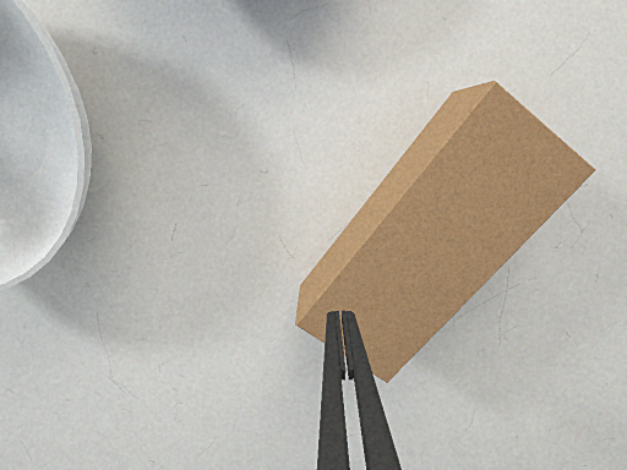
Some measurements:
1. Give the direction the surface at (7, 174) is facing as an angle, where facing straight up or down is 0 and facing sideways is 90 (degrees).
0°
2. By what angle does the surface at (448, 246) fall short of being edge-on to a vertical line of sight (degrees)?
90°
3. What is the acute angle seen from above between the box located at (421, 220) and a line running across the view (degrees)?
54°
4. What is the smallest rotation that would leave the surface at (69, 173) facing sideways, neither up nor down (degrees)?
54°
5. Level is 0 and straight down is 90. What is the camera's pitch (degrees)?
72°
